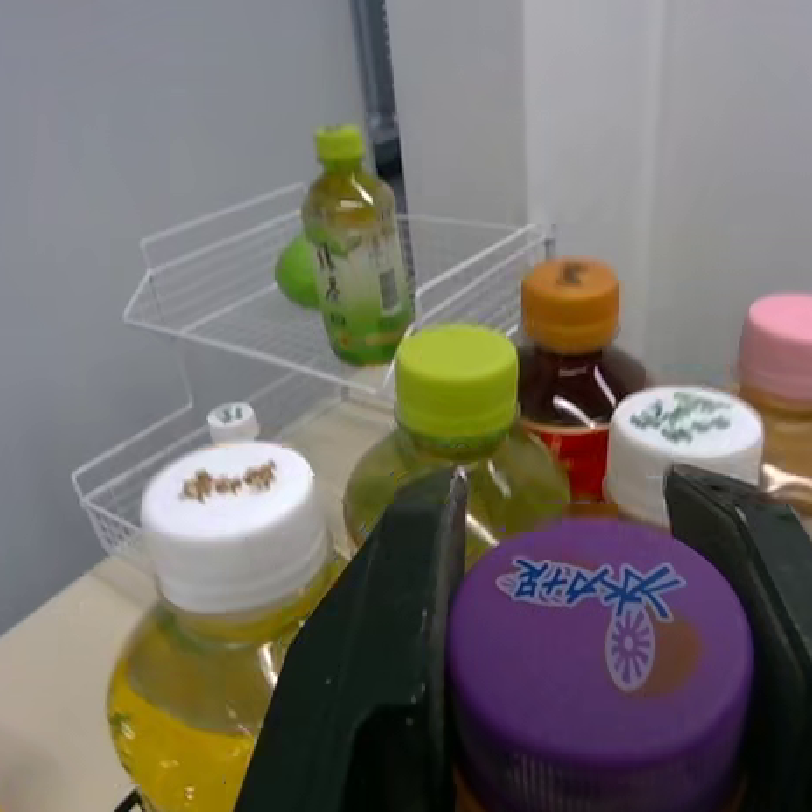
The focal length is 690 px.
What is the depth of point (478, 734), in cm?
6.3
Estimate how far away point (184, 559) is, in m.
0.113
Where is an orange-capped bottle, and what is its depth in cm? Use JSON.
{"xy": [578, 377], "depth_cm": 21.4}
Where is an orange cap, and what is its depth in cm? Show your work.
Position in the image: (569, 296)
Edge pixels: (522, 306), (618, 306)
Size in pixels = 618 - 522 = 96 px
Actual size ≈ 2.9 cm
Depth = focal length * actual size / size in pixels = 690 * 2.9 / 96 = 20.8 cm
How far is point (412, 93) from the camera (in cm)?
90.8
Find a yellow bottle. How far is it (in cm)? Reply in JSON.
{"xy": [231, 517], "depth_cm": 11.3}
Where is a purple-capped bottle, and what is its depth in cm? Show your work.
Position in the image: (601, 655)
Edge pixels: (450, 679), (749, 679)
Size in pixels = 749 - 450 = 299 px
Actual size ≈ 2.8 cm
Depth = focal length * actual size / size in pixels = 690 * 2.8 / 299 = 6.5 cm
